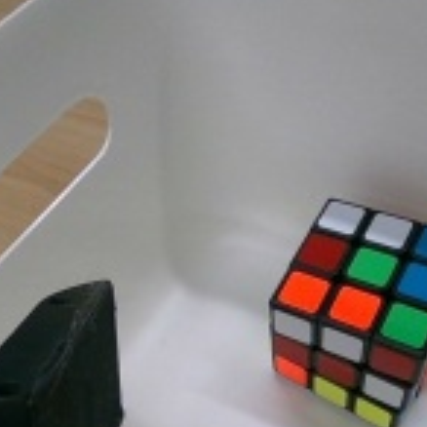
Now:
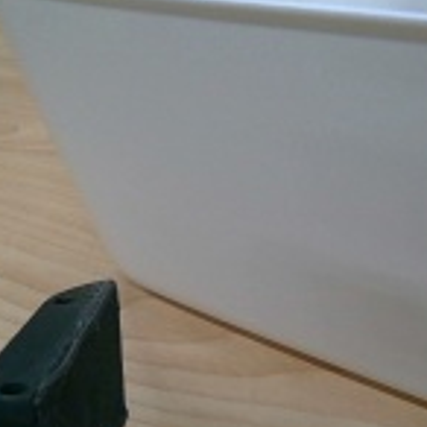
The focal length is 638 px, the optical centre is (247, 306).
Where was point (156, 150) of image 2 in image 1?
out of view
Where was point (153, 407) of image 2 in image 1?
out of view
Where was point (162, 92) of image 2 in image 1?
out of view
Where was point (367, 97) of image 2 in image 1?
out of view
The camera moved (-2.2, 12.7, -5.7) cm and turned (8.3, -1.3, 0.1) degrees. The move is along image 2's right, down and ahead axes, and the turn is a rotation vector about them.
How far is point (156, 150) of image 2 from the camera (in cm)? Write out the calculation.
Same point in image 1: out of view, so can't triangulate
Estimated depth: about 20.0 cm
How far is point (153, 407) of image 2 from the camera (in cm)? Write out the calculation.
Same point in image 1: out of view, so can't triangulate
Estimated depth: about 25.5 cm
